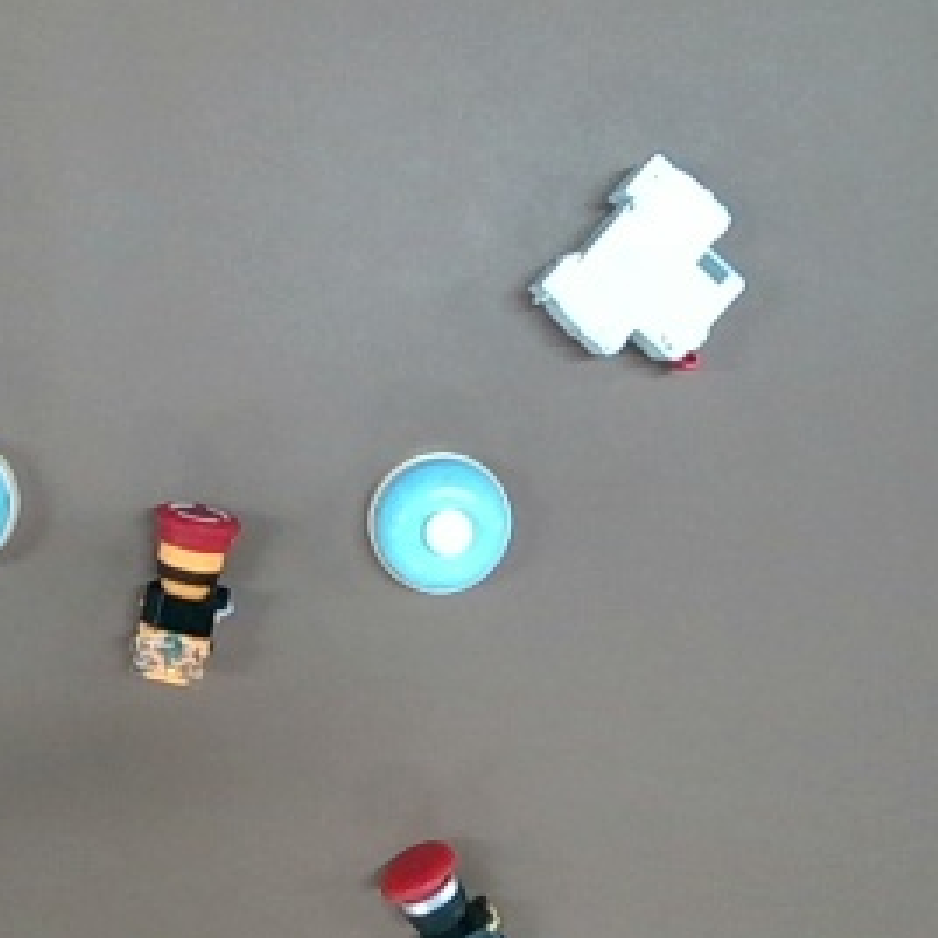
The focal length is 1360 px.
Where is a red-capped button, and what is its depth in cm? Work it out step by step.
Pixel: (421, 869)
Edge pixels: (382, 892), (457, 854)
Apparent span = √((457 - 382)² + (892 - 854)²) = 84 px
Physical span ≈ 3.9 cm
Depth = focal length × physical span / apparent span = 1360 × 3.9 / 84 = 63.1 cm
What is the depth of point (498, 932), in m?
0.624
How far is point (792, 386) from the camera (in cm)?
61.1
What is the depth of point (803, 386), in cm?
61.1
